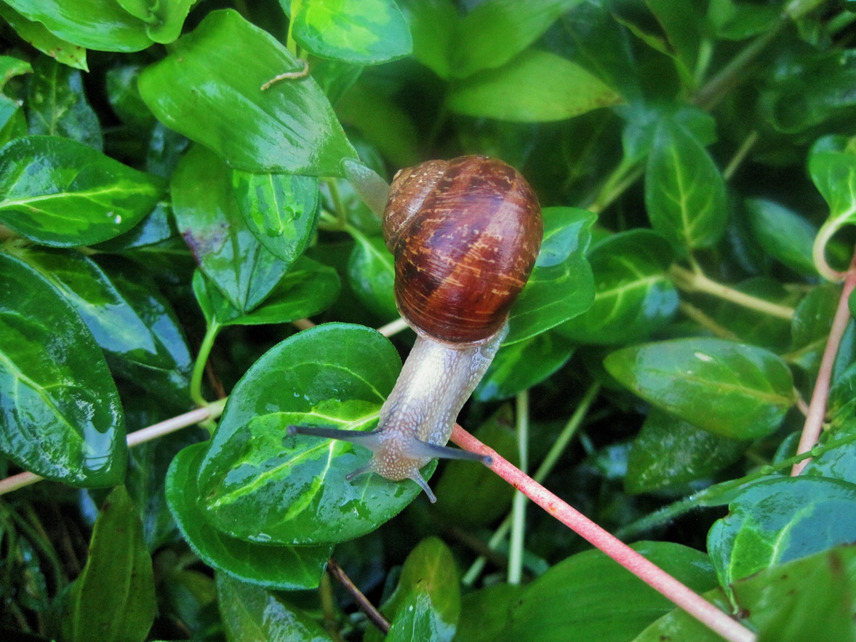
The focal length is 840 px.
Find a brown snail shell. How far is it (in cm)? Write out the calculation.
Pixel: (460, 245)
Edges: (450, 342), (471, 156)
Span in the image = sqrt((471 - 450)^2 + (342 - 156)^2) = 187 px
True span ≈ 2.9 cm
Depth = focal length * true span / span in the image = 840 * 2.9 / 187 = 13.0 cm
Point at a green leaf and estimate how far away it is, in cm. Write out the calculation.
Pixel: (299, 462)
Edges: (258, 541), (356, 327)
Span in the image = sqrt((356 - 258)^2 + (541 - 327)^2) = 235 px
True span ≈ 3.4 cm
Depth = focal length * true span / span in the image = 840 * 3.4 / 235 = 12.2 cm
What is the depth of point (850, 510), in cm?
11.4
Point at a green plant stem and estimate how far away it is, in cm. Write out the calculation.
Pixel: (538, 475)
Edges: (465, 585), (598, 384)
Span in the image = sqrt((598 - 465)^2 + (585 - 384)^2) = 241 px
True span ≈ 4.7 cm
Depth = focal length * true span / span in the image = 840 * 4.7 / 241 = 16.4 cm
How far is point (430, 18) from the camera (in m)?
0.156
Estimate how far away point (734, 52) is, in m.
0.172
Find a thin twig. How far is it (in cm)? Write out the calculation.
Pixel: (520, 496)
Edges: (514, 582), (524, 390)
Span in the image = sqrt((524 - 514)^2 + (582 - 390)^2) = 192 px
True span ≈ 3.5 cm
Depth = focal length * true span / span in the image = 840 * 3.5 / 192 = 15.3 cm
